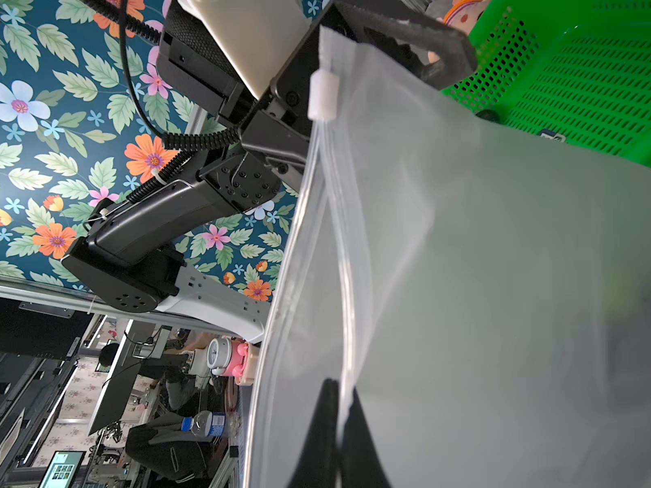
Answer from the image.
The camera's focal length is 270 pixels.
Input: How far is point <17, 188> from me, looking through this camera, in inches? Tell me briefly.
Output: About 23.3 in from the camera.
Input: Which is closest to the camera between point <74, 259> and point <360, 417>? Tell me briefly.
Output: Point <360, 417> is the nearer one.
Input: From the camera, how far is point <544, 97>, in inches? Tell me briefly.
Output: 14.2 in or so.
Input: does point <601, 92> exceed 6.1 in in distance from the camera
Yes or no?
Output: yes
Input: Would you say point <497, 73> or point <8, 42> is farther from the camera? Tell me briefly.
Output: Probably point <8, 42>.
